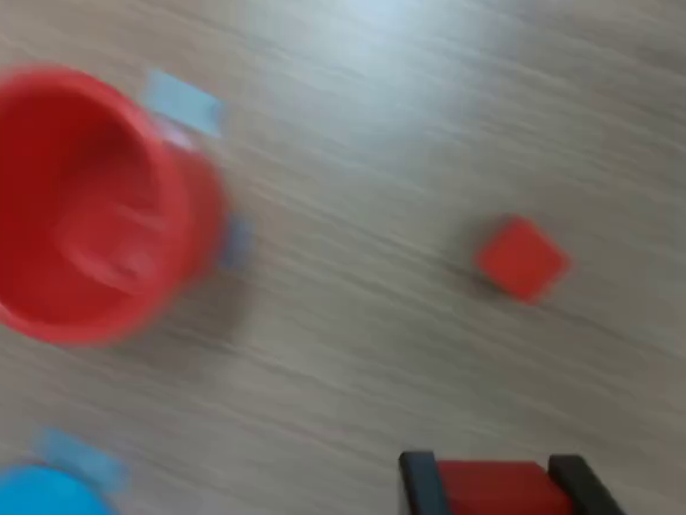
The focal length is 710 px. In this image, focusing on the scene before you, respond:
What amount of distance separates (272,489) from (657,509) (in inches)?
6.62

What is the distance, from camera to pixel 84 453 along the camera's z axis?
0.346 metres

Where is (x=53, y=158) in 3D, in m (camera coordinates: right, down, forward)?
(-0.122, -0.042, 0.304)

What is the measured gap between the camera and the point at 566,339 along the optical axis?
0.994 feet

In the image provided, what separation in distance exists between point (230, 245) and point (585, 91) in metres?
0.165

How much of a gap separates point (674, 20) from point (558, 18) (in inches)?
1.75

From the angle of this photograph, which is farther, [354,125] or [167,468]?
[167,468]

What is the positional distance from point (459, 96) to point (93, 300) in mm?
174

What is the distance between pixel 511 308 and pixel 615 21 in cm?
12.3

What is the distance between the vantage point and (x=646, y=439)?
0.993 feet

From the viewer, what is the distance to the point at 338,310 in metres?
0.318

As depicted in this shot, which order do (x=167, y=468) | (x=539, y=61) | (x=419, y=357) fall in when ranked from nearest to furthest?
(x=539, y=61), (x=419, y=357), (x=167, y=468)

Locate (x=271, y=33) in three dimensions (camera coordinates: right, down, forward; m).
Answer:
(-0.031, -0.097, 0.308)

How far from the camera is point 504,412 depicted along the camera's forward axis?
31.1cm

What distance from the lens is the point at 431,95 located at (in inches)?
11.82

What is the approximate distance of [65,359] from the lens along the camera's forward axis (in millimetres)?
342

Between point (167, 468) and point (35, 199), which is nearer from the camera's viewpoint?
point (35, 199)

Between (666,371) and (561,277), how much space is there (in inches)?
2.27

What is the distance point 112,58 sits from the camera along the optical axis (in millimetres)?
320

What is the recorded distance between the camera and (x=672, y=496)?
11.95 inches

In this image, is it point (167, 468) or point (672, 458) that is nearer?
point (672, 458)

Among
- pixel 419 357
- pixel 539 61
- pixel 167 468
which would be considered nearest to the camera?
pixel 539 61

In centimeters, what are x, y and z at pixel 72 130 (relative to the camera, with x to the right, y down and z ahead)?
(-11.1, -5.3, 29.7)
